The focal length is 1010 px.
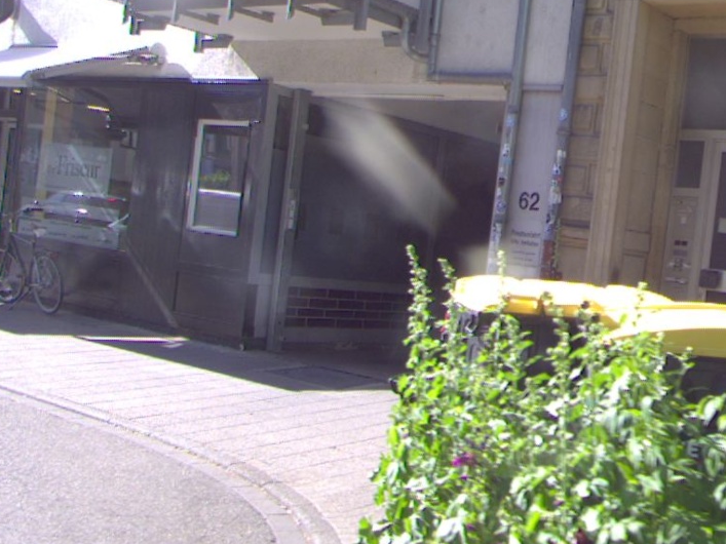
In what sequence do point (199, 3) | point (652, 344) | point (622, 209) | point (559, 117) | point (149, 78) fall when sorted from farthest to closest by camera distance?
point (149, 78) > point (199, 3) > point (559, 117) > point (622, 209) > point (652, 344)

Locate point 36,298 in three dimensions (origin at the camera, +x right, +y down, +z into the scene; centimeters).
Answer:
(-376, 30, 1349)

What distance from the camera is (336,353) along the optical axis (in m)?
12.1

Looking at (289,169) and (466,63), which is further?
(289,169)

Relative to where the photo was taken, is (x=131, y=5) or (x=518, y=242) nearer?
(x=518, y=242)

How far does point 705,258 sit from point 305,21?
4.31 m

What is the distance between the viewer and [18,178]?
48.2ft

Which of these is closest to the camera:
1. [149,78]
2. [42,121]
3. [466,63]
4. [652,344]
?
[652,344]

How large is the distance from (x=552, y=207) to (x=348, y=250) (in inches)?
169

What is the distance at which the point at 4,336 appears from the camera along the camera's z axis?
11632 millimetres

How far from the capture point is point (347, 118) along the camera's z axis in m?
13.8

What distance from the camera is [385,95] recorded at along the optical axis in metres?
10.7

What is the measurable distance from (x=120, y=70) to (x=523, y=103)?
615cm

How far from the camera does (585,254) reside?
8290 mm

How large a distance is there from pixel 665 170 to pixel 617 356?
17.8 feet

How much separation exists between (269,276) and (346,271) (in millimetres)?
1138

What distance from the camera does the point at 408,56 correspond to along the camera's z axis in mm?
9855

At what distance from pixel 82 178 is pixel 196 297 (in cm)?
269

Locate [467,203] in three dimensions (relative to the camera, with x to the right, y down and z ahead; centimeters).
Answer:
(140, -88, 1362)

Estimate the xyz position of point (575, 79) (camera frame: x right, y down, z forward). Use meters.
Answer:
(1.76, -1.56, 8.36)

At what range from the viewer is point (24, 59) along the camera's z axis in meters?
13.3

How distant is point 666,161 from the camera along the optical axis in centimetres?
843
